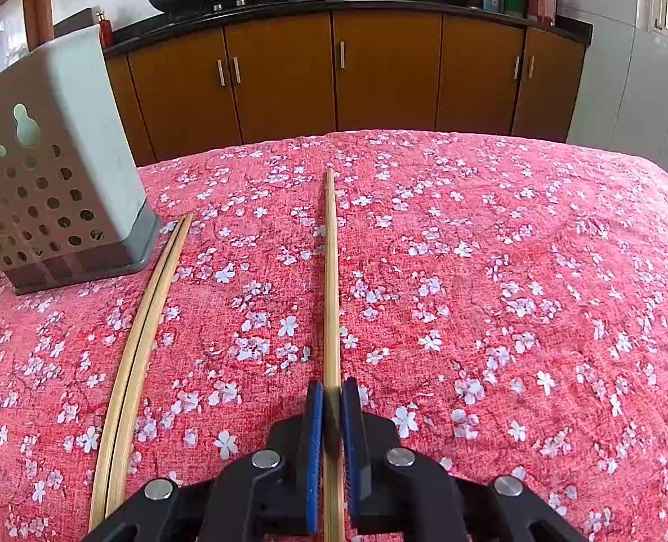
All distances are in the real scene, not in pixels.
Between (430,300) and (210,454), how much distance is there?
0.117 meters

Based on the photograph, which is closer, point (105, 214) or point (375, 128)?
point (105, 214)

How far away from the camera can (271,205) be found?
0.221 meters

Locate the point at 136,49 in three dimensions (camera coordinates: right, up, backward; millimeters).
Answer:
(-711, 837, -931)

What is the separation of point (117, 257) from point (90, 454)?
11.5 centimetres

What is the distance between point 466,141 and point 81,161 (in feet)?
1.009

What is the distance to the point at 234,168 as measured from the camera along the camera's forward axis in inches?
10.43

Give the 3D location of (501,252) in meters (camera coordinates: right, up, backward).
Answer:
(0.096, 0.012, -0.183)

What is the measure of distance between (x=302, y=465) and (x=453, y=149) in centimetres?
28.7

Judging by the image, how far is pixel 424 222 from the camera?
205 millimetres

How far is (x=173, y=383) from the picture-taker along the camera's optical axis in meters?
0.131

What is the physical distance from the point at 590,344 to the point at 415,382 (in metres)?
0.095

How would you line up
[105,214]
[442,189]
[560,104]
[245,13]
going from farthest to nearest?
[560,104], [245,13], [442,189], [105,214]

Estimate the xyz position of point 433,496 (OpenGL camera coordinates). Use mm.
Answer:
(20, -45, -57)

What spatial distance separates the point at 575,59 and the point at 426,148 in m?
1.585

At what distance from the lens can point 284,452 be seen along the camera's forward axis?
0.077m

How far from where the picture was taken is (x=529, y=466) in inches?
3.80

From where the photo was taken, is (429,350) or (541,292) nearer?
(429,350)

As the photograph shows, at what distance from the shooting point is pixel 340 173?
25.0 centimetres

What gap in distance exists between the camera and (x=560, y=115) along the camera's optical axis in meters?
1.302

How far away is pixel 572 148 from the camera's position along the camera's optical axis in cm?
32.0

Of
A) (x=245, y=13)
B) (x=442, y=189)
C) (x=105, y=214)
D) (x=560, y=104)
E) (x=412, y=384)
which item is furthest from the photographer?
(x=560, y=104)

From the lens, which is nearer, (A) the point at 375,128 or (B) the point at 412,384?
(B) the point at 412,384
